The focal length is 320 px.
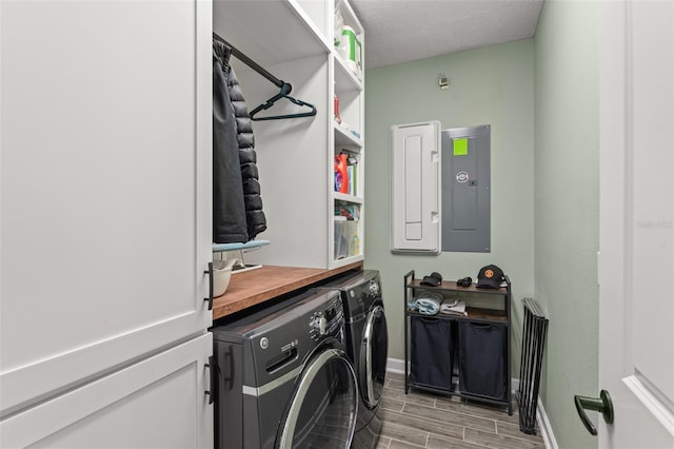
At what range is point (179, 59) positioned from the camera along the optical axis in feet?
2.75

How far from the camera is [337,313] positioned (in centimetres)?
140

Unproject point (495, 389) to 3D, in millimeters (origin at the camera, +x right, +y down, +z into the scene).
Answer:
(1121, 1166, 2268)

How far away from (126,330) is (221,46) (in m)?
0.95

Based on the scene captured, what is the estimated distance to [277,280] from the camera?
4.60ft

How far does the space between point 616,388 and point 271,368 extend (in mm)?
814

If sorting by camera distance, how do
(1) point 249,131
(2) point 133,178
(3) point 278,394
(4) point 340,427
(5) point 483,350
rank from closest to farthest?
(2) point 133,178 → (3) point 278,394 → (1) point 249,131 → (4) point 340,427 → (5) point 483,350

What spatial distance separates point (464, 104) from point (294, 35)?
1670 millimetres

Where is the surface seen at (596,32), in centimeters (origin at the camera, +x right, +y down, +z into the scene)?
(92, -68, 114)

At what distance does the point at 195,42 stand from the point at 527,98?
8.29 feet

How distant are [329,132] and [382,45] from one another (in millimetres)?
1320

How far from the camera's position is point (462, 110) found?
268 cm

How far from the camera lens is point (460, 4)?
208 centimetres

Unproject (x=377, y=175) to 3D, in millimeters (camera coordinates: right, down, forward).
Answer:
(372, -450, 2943)

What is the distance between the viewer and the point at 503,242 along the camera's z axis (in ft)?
8.44

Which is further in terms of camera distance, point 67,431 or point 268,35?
point 268,35

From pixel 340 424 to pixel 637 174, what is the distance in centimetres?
138

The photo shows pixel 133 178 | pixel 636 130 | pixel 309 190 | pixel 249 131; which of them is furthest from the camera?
pixel 309 190

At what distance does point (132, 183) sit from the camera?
28.1 inches

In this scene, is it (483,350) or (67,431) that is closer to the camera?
(67,431)

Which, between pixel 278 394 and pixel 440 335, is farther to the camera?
pixel 440 335

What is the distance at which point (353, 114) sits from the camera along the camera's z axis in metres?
2.35

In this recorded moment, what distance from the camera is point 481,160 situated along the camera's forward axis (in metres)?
2.62
